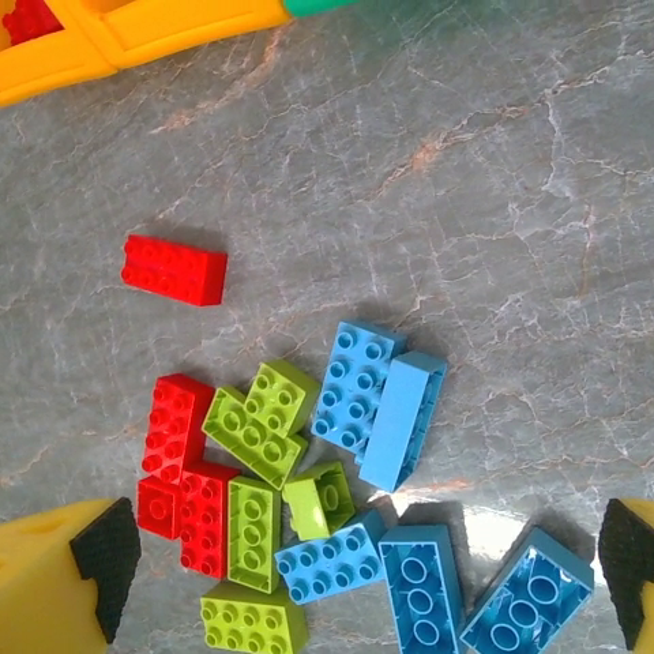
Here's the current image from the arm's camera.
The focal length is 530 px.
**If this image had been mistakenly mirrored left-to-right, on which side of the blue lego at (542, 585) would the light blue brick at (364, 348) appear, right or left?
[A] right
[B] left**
[A] right

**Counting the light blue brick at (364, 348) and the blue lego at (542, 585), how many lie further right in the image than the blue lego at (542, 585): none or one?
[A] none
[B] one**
[A] none

